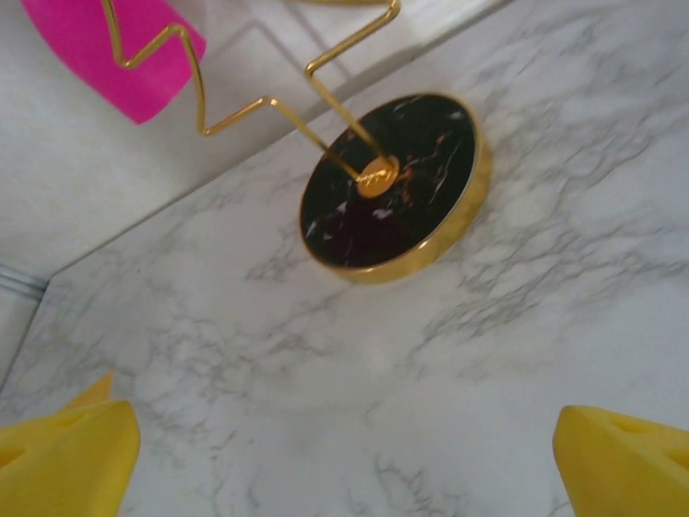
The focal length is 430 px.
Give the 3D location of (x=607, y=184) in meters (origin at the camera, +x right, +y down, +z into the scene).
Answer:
(0.143, -0.042, 0.228)

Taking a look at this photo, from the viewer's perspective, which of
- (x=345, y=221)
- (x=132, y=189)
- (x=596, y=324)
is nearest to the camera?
(x=596, y=324)

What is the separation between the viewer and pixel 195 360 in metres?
0.39

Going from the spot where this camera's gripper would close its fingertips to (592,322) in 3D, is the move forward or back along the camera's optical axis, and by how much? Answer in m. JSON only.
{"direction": "forward", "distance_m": 0.111}

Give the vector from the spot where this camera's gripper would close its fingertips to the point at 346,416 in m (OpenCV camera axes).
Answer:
(0.001, 0.060, 0.171)

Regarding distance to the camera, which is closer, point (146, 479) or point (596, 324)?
point (596, 324)

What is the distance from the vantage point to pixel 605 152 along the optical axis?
0.24 meters

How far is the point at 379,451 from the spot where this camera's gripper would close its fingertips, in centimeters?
16.5

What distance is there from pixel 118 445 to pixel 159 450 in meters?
0.32

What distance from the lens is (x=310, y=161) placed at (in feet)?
1.36

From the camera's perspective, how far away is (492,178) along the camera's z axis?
276mm

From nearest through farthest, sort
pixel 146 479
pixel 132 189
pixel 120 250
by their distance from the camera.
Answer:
pixel 146 479 → pixel 132 189 → pixel 120 250

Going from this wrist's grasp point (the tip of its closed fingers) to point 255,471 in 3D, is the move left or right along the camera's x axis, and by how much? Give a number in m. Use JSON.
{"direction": "left", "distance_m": 0.061}

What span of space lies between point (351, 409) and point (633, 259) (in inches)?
6.92

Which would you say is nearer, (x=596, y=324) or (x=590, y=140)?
(x=596, y=324)

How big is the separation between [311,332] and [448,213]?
0.13 metres

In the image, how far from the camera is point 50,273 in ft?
2.51

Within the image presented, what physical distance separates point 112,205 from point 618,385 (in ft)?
2.01

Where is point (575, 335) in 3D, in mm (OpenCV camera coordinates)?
(113, 36, 206)

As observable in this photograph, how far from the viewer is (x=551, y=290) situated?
8.76 inches

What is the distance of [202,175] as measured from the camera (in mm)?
535

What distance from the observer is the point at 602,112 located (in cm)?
24.9

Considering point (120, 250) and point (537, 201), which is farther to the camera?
point (120, 250)

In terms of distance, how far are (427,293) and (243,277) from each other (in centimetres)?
19.5

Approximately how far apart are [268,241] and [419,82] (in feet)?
0.64

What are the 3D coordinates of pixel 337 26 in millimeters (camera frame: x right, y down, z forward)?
(-6, -207, 370)

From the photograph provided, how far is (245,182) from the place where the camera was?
475 mm
